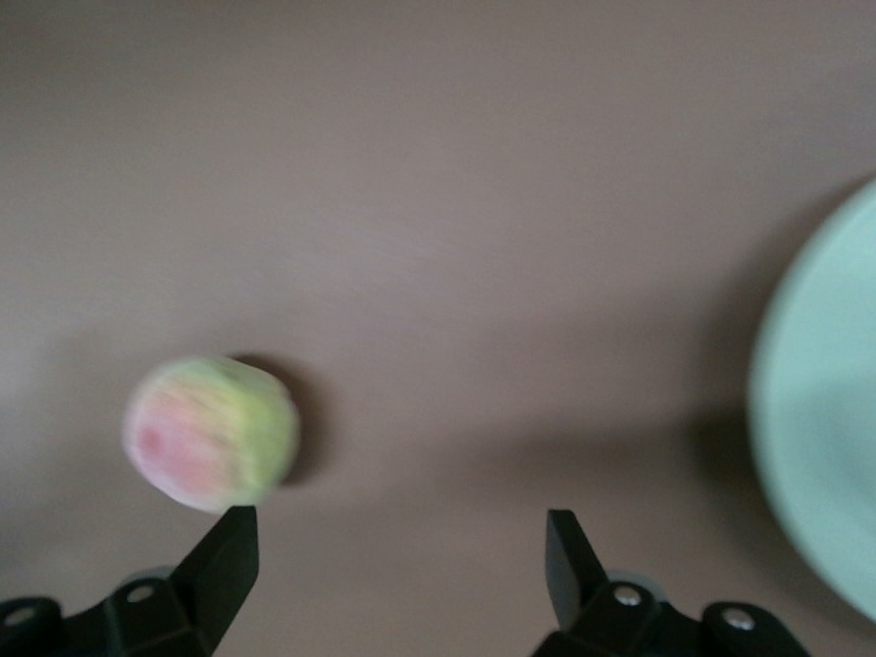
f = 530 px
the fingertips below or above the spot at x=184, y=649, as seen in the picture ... above
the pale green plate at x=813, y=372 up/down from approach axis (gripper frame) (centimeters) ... up: 3
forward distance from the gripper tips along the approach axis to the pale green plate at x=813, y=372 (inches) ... 3
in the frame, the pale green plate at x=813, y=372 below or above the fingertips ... above
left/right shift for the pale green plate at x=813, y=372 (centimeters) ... right: 18
